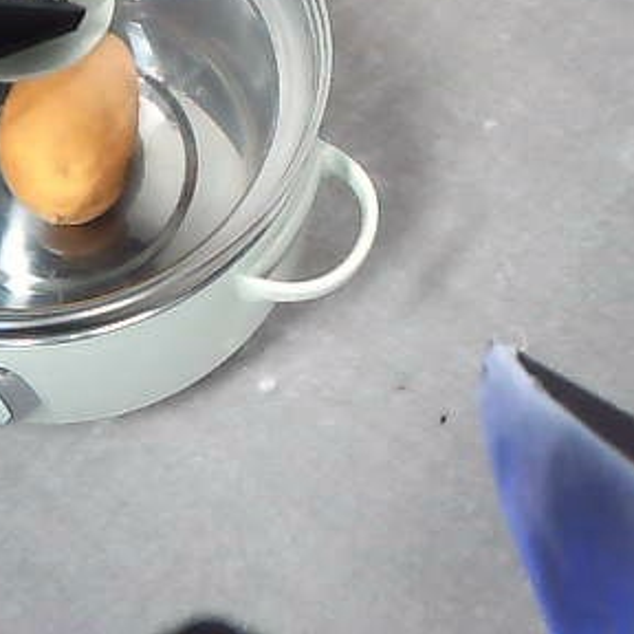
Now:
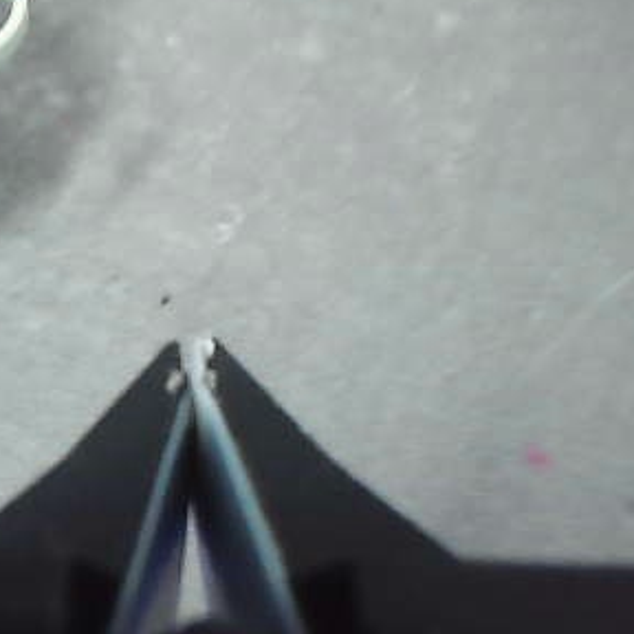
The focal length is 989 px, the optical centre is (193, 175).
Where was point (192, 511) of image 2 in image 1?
on the gripper
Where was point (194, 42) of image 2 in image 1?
[513, 131]
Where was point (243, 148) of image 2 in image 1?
[541, 265]
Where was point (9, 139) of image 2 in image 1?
[326, 222]
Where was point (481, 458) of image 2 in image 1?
out of view
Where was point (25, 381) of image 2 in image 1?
[317, 475]
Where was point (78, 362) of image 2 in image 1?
[362, 465]
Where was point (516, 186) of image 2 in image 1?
out of view
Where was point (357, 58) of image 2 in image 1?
out of view
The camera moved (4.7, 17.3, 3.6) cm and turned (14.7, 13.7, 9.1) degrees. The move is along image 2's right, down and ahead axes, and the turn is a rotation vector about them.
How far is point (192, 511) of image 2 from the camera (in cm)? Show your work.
Same point in image 1: it moves with the camera, so can't triangulate
Depth ≈ 12.2 cm
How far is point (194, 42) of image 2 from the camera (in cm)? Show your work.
Same point in image 1: (513, 131)
Lens distortion: small
Corrected for the turn = (513, 131) rotated by (-14.7, -13.7, -9.1) degrees = (278, 354)
Disparity in y = 354 − 42 = 312 px
Pixels from centre = 354 − 175 = 179 px
Depth = (focal length × move down − pixels from centre × move ahead) ÷ disparity = (989 × 17.3 − 179 × 3.6) ÷ 312 = (17109.7 − 644.4) ÷ 312 = 16465.3 ÷ 312 = 52.8 cm
